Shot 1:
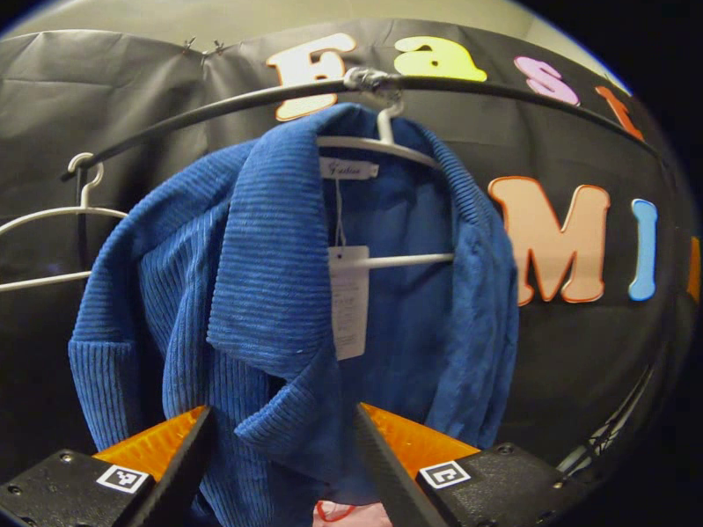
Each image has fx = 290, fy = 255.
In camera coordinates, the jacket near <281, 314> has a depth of 115 millimetres.
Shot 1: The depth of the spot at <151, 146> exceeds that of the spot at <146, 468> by 442 millimetres.
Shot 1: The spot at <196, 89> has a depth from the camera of 645 millimetres.
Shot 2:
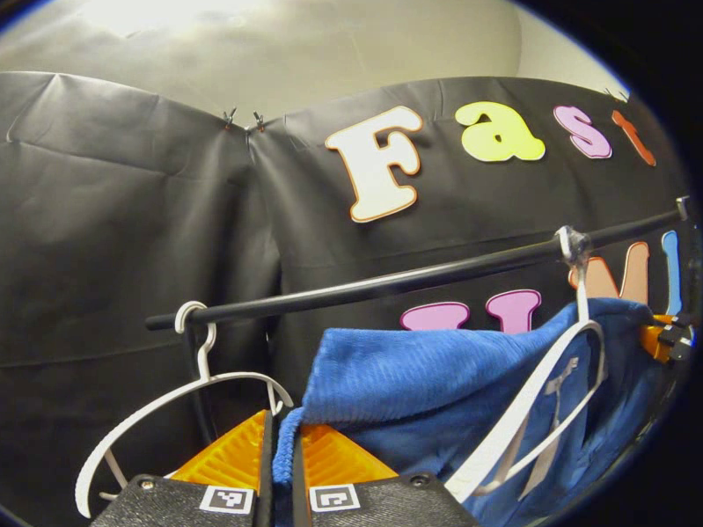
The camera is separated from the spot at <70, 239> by 237 millimetres.
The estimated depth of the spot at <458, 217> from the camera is 614 millimetres.
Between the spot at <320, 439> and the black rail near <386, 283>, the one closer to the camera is the spot at <320, 439>.
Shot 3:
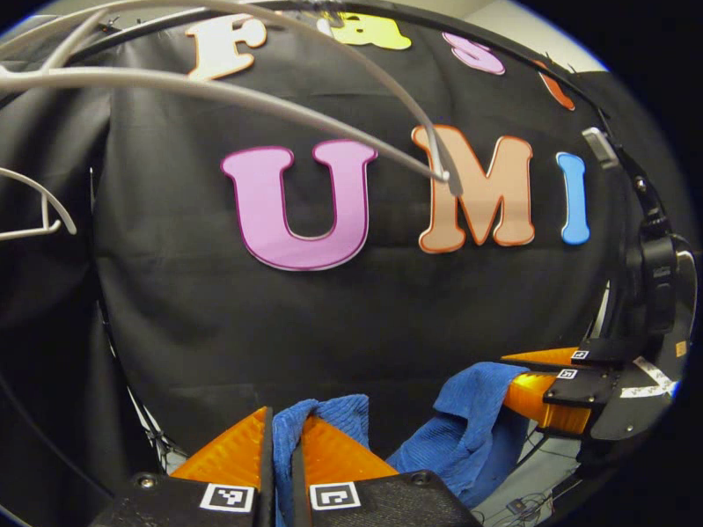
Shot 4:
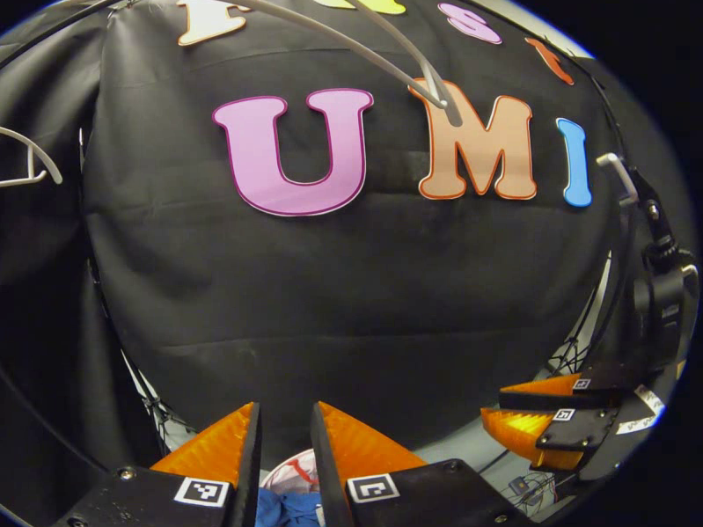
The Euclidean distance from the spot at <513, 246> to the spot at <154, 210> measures 778 millimetres.
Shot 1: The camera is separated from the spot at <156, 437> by 75 millimetres.
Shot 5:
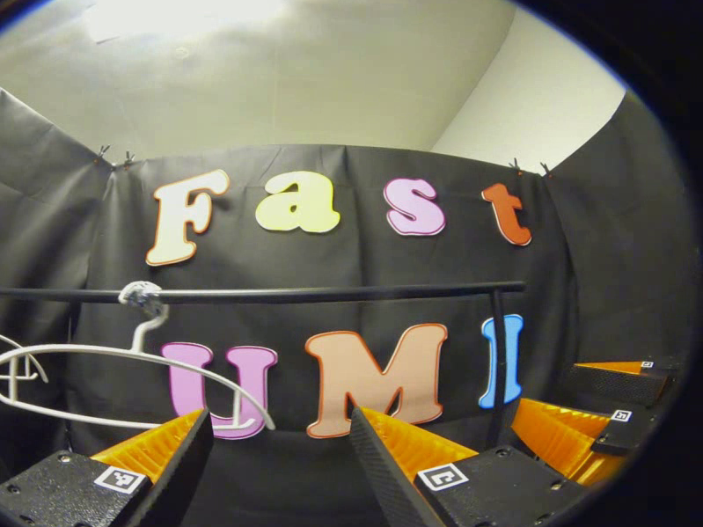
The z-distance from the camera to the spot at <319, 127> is 1989 millimetres.
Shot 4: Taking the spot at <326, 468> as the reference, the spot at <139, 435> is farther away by 387 millimetres.
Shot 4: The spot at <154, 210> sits 455 millimetres from the camera.
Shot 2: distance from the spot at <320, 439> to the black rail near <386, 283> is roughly 135 millimetres
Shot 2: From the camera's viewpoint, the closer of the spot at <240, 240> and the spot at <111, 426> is the spot at <111, 426>.
